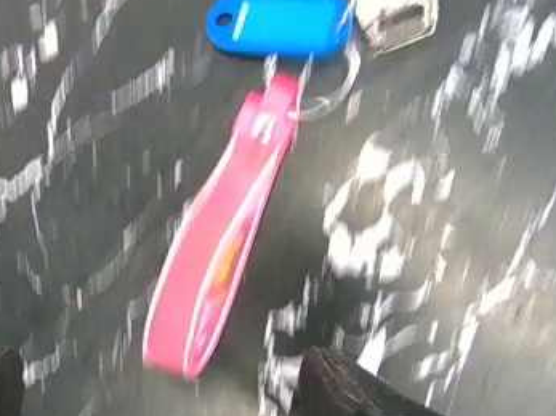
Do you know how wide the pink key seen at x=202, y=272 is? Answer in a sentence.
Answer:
Measured across, the pink key seen at x=202, y=272 comes to 25 millimetres.
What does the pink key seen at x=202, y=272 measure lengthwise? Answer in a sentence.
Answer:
The longest measurement of the pink key seen at x=202, y=272 is around 104 millimetres.
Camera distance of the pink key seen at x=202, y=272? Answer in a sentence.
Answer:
The depth of the pink key seen at x=202, y=272 is 204 millimetres.
